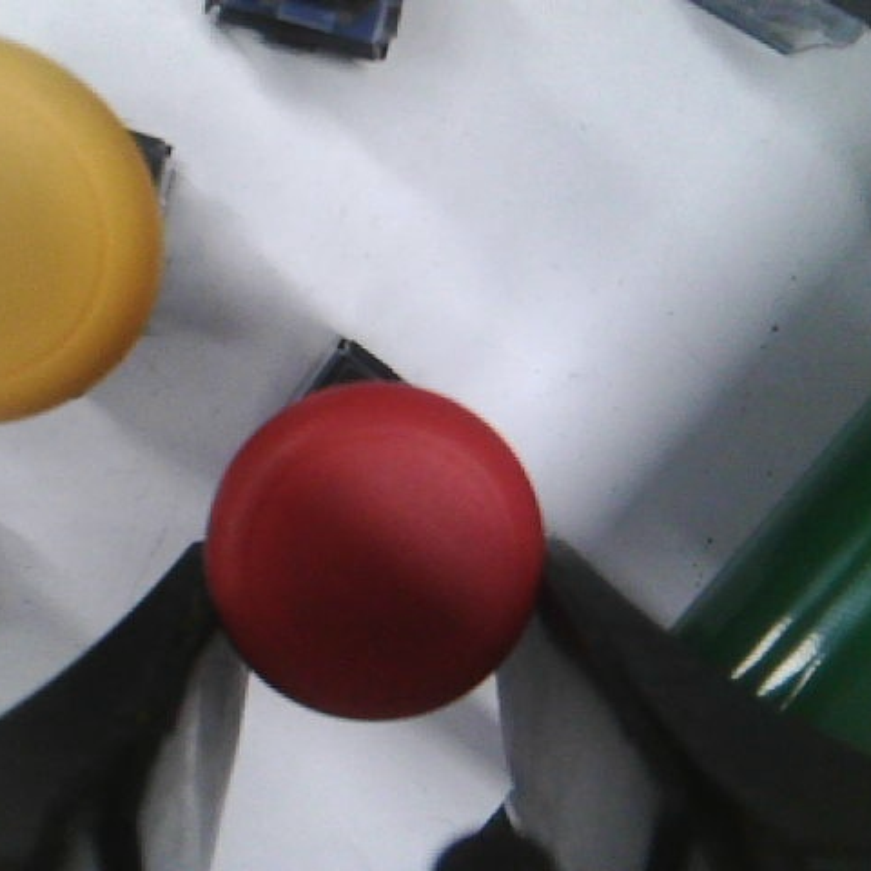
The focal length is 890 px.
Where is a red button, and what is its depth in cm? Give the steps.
Pixel: (378, 543)
Edge pixels: (207, 550), (543, 550)
Span in the image = 543 - 207 = 336 px
True span ≈ 3.9 cm
Distance = focal length · true span / span in the image = 890 · 3.9 / 336 = 10.3 cm
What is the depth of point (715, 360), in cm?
18.5
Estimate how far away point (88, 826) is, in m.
0.062
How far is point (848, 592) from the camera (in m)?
0.120
